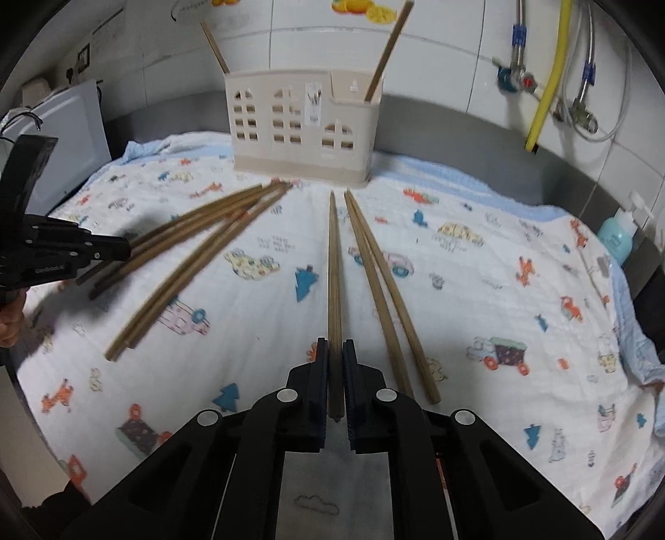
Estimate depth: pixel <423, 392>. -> The depth is 136 mm.
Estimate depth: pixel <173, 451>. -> The depth is 47 mm.
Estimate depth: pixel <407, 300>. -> The depth is 183 mm.
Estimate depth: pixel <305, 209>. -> The depth is 253 mm.
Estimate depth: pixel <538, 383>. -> The depth is 134 mm.
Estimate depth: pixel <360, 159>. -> The depth is 272 mm.
